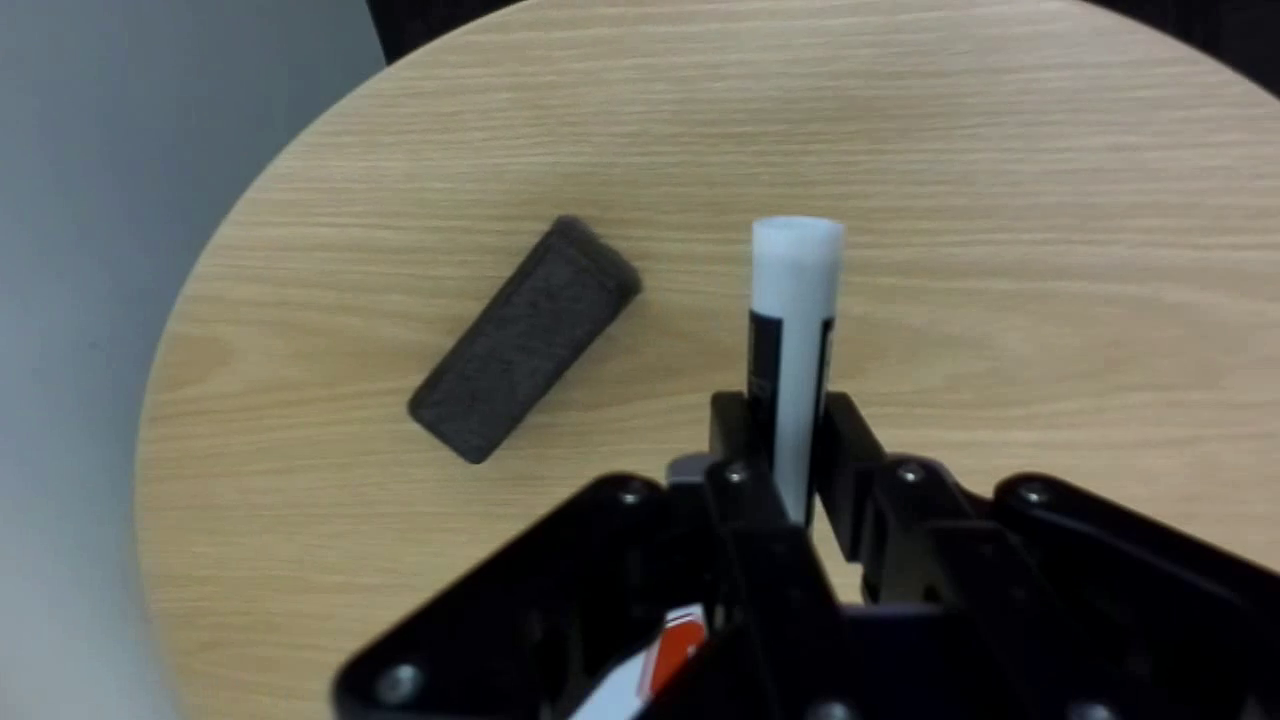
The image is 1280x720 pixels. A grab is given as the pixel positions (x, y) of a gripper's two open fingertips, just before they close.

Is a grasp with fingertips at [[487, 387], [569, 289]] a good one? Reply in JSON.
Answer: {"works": false, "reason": "too_narrow"}

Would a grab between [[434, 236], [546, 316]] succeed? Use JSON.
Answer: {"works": false, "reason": "finger_hits_object"}

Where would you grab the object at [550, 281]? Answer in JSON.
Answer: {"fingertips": [[472, 293], [581, 386]]}

